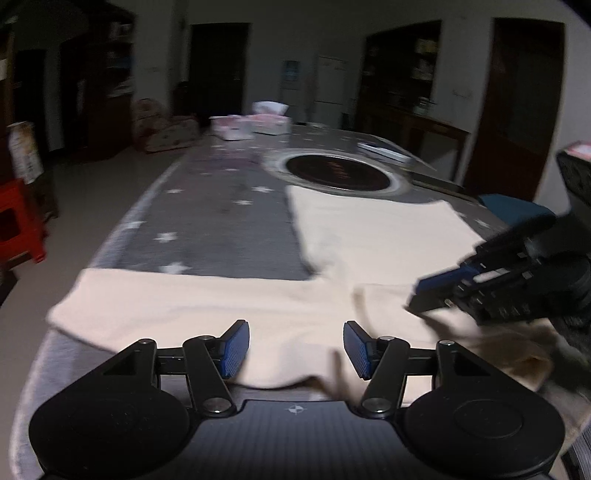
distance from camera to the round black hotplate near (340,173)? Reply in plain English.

Its depth is about 55.0 cm.

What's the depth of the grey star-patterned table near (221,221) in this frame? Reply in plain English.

About 32.5 cm.

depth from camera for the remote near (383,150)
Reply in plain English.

Somewhere near 74.3 cm.

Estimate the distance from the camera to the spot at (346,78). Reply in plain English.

The camera is 390.6 cm from the spot at (346,78).

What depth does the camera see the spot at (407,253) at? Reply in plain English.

About 29.9 cm from the camera.

